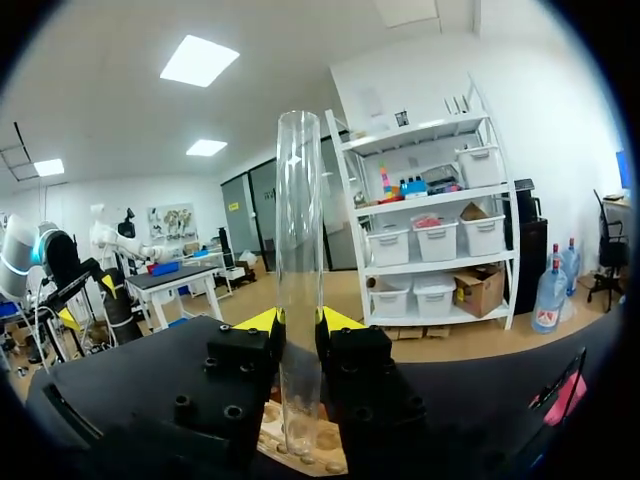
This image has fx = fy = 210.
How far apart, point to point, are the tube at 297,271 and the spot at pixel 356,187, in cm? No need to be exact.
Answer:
175 cm
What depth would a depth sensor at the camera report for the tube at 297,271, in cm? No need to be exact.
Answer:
9 cm
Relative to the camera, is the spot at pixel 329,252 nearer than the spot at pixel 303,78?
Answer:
no
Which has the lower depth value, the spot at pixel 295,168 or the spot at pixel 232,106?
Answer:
the spot at pixel 295,168
